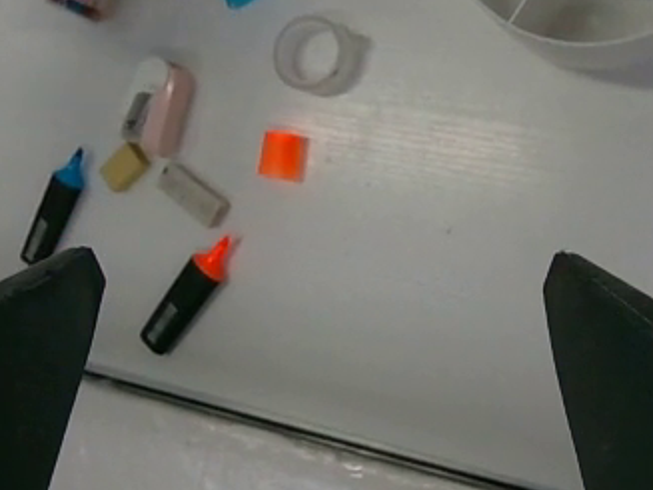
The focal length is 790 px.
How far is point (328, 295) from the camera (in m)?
0.51
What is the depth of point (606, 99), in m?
0.45
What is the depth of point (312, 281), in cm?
51.5
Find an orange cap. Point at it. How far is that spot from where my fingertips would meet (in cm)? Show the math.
Where the fingertips would meet: pixel (318, 269), depth ≈ 14.9 cm
Orange cap: pixel (284, 149), depth ≈ 52.0 cm
Ahead = object depth − fingertip depth = 52.0 − 14.9 = 37.1 cm
Right of the fingertips ≈ -3.7 cm
Down from the fingertips ≈ -3.2 cm
Distance = √(ahead² + right² + down²) = √(37.1² + (-3.7)² + (-3.2)²) = 37.4 cm
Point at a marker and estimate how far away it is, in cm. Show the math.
Position in the image: (200, 279)
Edge pixels: (148, 347), (233, 236)
Size in pixels = √((233 − 148)² + (347 − 236)²) = 140 px
True size ≈ 9.8 cm
Depth = focal length × true size / size in pixels = 790 × 9.8 / 140 = 55.3 cm
